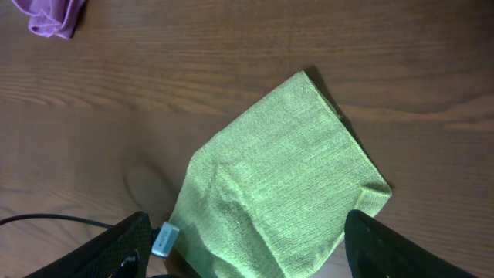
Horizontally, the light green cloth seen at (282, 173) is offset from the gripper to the right.
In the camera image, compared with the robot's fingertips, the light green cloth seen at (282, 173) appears higher.
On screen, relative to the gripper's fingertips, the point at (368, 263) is lower.
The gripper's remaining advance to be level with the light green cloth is 19.7 cm.
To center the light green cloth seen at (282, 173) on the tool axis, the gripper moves 4.6 cm to the right and 10.0 cm down.
